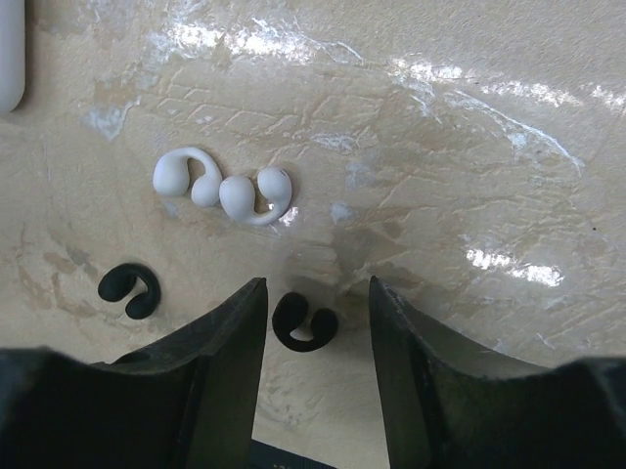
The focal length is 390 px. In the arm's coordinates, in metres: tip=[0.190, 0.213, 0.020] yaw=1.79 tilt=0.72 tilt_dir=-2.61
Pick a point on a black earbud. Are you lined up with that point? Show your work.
Black earbud: at (118, 282)
Spot straight below the gripper: (324, 278)
Gap right in the picture ~ -0.094 m
Gap up in the picture ~ -0.006 m
Picture right, in the arm's axes = (cos(yaw), sin(yaw)) = (cos(1.79), sin(1.79)) = (-0.217, 0.976)
Picture up, in the arm's axes = (-sin(yaw), cos(yaw)) = (-0.976, -0.217)
Move = gap right * picture right + gap up * picture up = -0.094 * (-0.217, 0.976) + (-0.006) * (-0.976, -0.217) = (0.026, -0.090) m
Goal = tip + move = (0.190, 0.213) + (0.026, -0.090) = (0.216, 0.123) m
Distance to move = sqrt(0.026**2 + (-0.090)**2) = 0.094 m
Lined up (within 0.02 m)? 0.094 >= 0.02, so no
